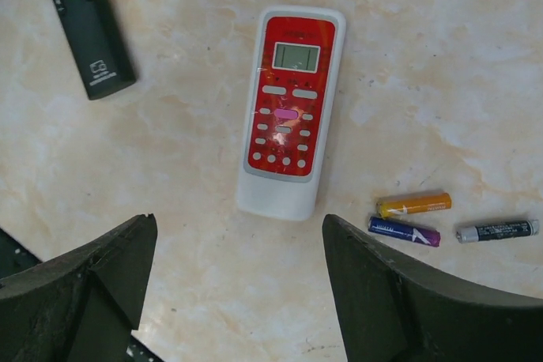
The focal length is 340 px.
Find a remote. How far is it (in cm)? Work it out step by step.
Location: (88, 26)
Opposite edges: (68, 42), (116, 25)
Span in the image = √((116 - 68)² + (42 - 25)²) = 51 px
Physical span ≈ 3.7 cm
Distance = focal length · physical span / span in the image = 340 · 3.7 / 51 = 24.7 cm
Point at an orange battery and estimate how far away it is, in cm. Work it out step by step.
Location: (397, 207)
Opposite edges: (377, 209), (450, 199)
Span in the image = √((450 - 377)² + (209 - 199)²) = 74 px
Physical span ≈ 4.4 cm
Distance = focal length · physical span / span in the image = 340 · 4.4 / 74 = 20.2 cm
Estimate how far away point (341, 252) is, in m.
0.119
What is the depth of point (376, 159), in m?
0.223
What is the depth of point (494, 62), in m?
0.202
